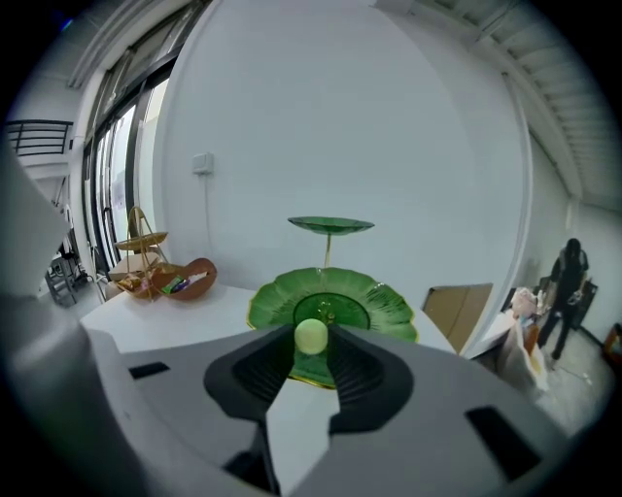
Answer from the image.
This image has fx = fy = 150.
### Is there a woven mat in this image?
nope

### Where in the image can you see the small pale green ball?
(x=311, y=335)

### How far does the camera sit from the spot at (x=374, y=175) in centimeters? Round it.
Estimated at 49 centimeters.

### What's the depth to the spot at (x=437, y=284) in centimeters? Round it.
The depth is 61 centimeters.

